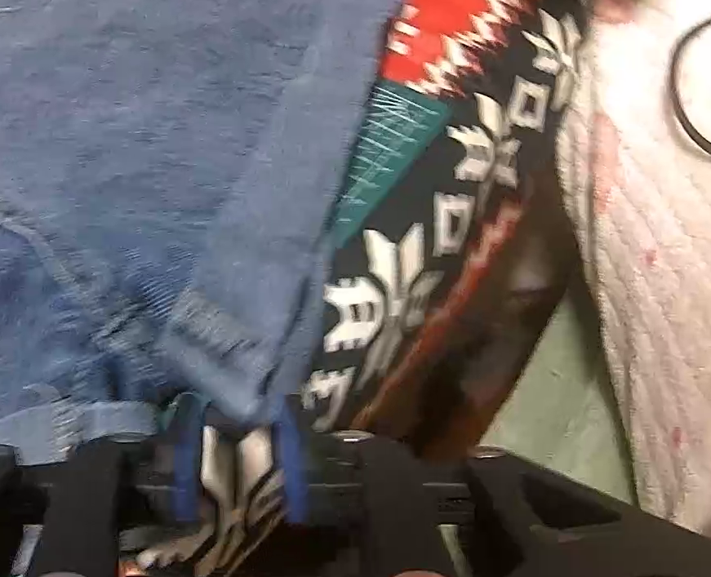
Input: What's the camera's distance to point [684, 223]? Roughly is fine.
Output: Relative to the camera, point [684, 223] sits at a depth of 22cm.
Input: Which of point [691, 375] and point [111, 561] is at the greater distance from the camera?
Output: Between point [691, 375] and point [111, 561], the one lying at greater depth is point [691, 375].
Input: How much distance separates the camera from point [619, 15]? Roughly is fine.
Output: Point [619, 15] sits 28cm from the camera.
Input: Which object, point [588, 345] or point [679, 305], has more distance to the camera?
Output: Measured from the camera, the farther of point [588, 345] and point [679, 305] is point [588, 345].
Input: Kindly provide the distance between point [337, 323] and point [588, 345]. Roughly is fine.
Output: The direct distance between point [337, 323] and point [588, 345] works out to 18cm.
